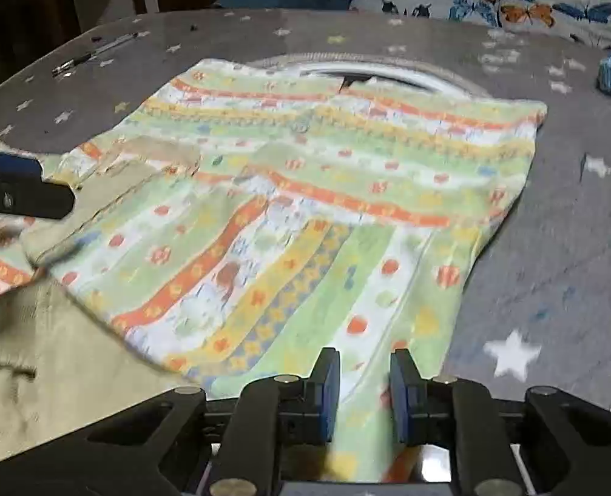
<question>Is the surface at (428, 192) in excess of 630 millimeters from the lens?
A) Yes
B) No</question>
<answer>B</answer>
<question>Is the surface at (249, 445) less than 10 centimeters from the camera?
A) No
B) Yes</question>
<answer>B</answer>
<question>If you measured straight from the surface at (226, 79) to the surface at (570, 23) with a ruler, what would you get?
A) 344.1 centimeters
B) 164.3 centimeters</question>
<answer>B</answer>
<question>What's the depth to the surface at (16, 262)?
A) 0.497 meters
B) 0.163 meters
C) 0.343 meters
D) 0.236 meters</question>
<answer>D</answer>
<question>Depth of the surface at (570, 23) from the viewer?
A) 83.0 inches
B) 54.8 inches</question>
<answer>B</answer>
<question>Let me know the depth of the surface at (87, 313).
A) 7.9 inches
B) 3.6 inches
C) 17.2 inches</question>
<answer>A</answer>
